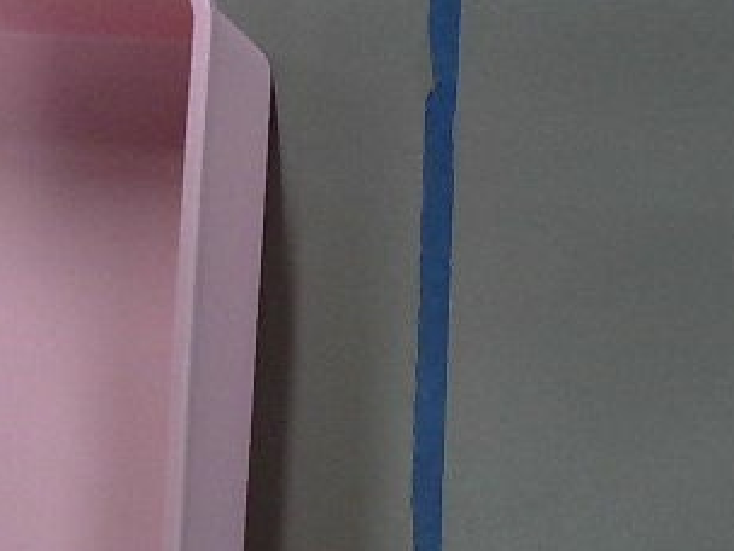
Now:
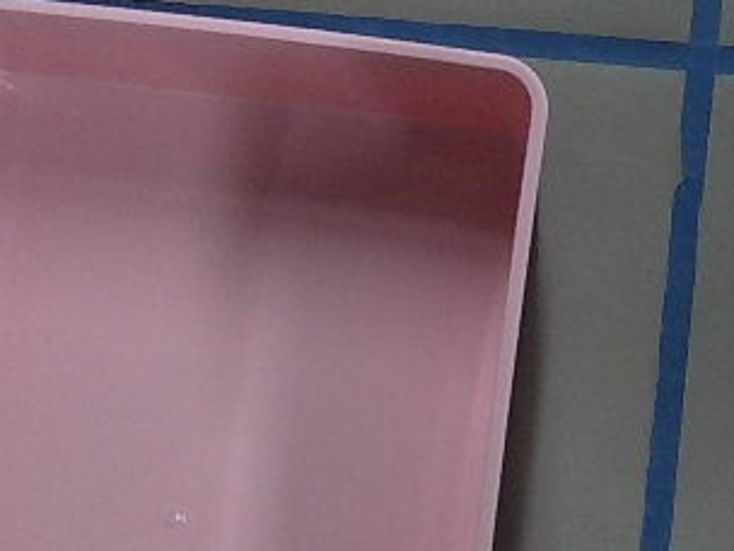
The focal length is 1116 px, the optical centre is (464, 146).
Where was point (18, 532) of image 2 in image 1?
out of view
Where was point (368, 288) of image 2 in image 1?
[93, 234]
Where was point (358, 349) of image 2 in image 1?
[88, 301]
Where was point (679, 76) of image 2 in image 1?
out of view
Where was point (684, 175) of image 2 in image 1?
[435, 81]
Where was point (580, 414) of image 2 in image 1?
[339, 351]
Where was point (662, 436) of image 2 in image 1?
[428, 367]
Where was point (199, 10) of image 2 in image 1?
out of view
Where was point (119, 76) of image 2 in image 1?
out of view
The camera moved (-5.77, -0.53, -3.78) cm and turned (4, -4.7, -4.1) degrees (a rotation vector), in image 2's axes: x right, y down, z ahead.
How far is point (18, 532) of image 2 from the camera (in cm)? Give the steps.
Match in image 1: out of view, so can't triangulate
Depth by eye: about 41.3 cm
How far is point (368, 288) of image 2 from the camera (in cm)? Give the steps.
Match in image 1: (93, 234)
Lens distortion: small
Without the rotation = (93, 234) rotated by (-4, 4.7, 4.1) degrees = (182, 287)
Parallax in x = 182 - 368 = -186 px
Pixels from centre = 182 - 464 = -282 px
Depth = (focal length * move right - pixels from centre * move ahead) / parallax = (1116 * (-5.77) - (-282) * (-3.78)) / (-186) = (-6439.32 - 1065.96) / (-186) = -7505.28 / (-186) = 40.4 cm
